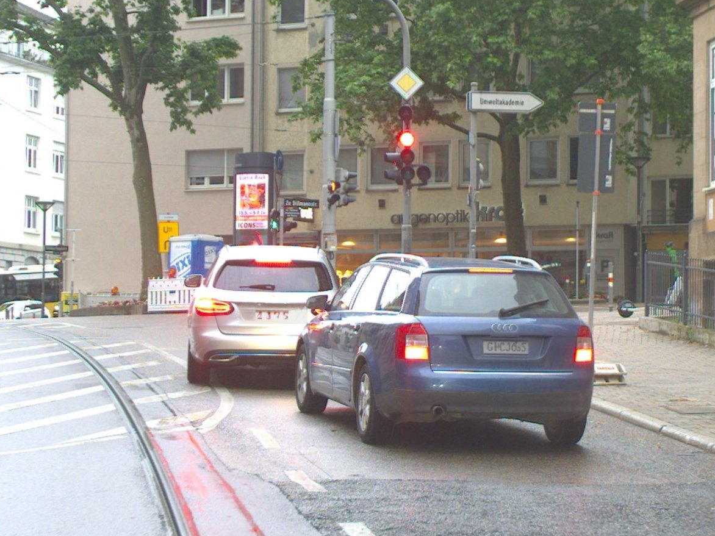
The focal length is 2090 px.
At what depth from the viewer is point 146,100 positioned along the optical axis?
63469 mm

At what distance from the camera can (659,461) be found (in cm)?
1539

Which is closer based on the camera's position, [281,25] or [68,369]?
[68,369]

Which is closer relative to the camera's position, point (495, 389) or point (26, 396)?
point (495, 389)

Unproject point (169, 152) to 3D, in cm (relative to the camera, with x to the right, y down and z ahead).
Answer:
(-675, -413, 7527)

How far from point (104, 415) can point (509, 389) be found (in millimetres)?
4248

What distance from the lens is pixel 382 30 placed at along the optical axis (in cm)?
5769

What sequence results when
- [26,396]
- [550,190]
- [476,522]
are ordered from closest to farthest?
[476,522] < [26,396] < [550,190]

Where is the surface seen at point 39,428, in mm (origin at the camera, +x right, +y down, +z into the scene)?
(-2540, 1279, 16694)

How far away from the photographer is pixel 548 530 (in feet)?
37.2

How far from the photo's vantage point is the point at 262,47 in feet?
242

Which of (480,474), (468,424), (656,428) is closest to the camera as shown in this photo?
(480,474)

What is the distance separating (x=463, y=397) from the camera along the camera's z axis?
15209 mm

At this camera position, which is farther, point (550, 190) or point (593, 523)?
point (550, 190)

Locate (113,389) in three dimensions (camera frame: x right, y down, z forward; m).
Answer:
(-2.42, 1.21, 20.74)

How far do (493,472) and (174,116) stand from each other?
61537 mm

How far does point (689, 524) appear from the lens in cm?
1192

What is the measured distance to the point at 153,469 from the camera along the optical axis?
14.0 metres

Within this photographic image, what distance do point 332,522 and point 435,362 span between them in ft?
12.5

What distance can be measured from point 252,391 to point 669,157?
47.5 metres

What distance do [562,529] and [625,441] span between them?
5584 millimetres

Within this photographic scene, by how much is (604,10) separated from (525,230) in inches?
275

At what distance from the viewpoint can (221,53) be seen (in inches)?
2528
